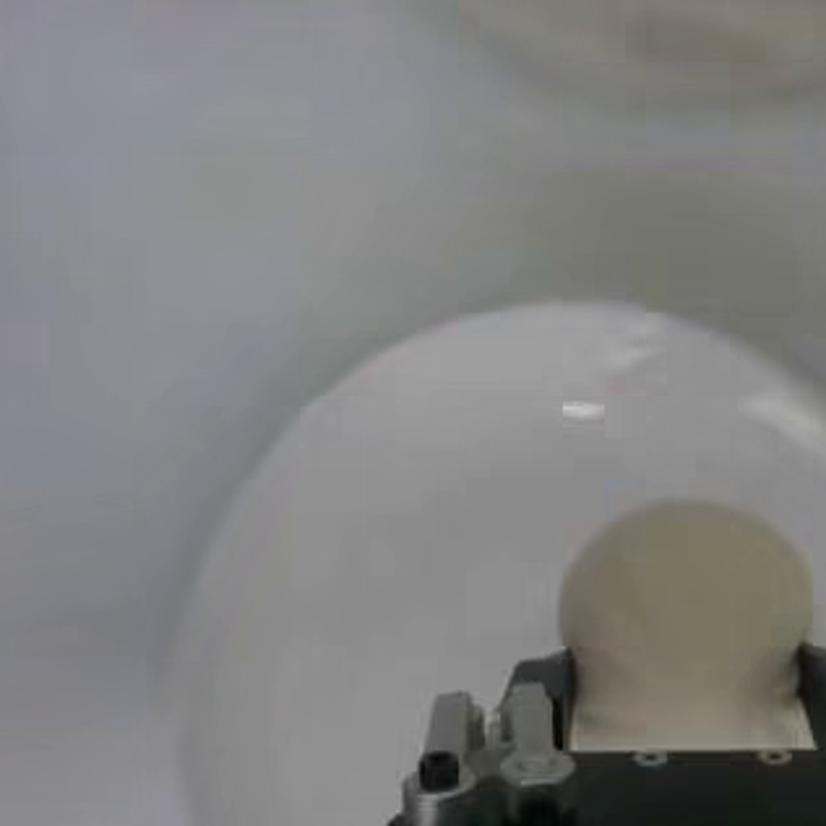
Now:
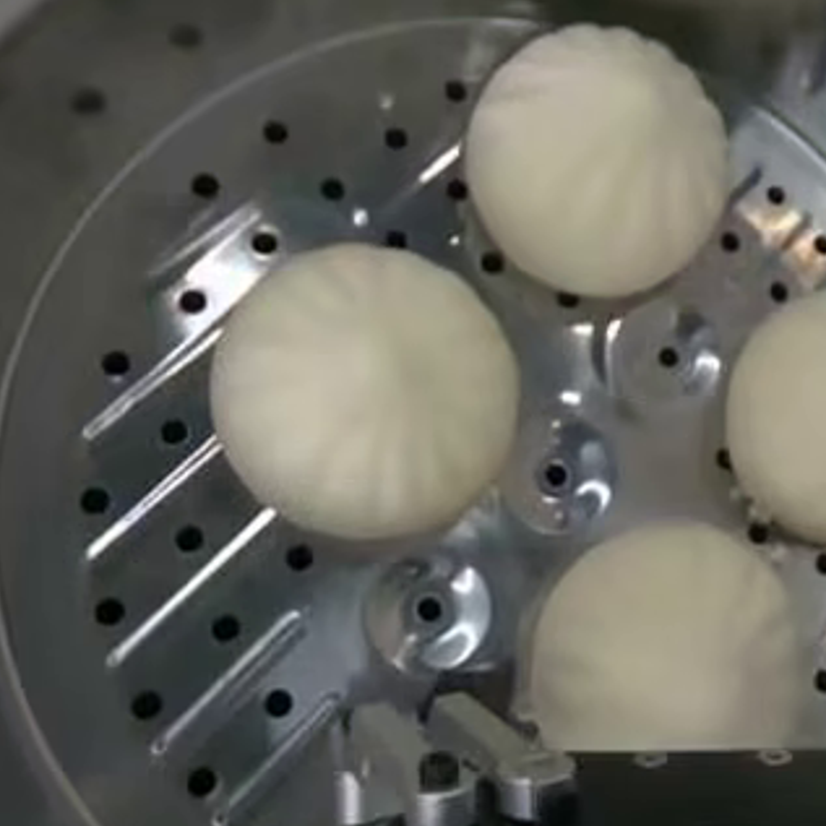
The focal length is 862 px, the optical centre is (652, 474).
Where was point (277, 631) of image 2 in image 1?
out of view
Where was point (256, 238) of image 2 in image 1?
out of view
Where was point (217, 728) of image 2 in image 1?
out of view
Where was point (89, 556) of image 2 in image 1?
out of view
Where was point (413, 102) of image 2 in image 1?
out of view
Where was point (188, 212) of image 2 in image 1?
out of view
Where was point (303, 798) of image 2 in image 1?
out of view
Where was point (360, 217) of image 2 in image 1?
out of view
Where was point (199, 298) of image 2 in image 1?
out of view
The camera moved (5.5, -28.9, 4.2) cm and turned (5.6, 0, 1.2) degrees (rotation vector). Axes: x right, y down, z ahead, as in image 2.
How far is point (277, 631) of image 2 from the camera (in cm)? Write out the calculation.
Match in image 1: out of view, so can't triangulate
Depth ≈ 22.0 cm
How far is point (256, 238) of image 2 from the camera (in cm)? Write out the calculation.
Match in image 1: out of view, so can't triangulate
Depth ≈ 23.9 cm
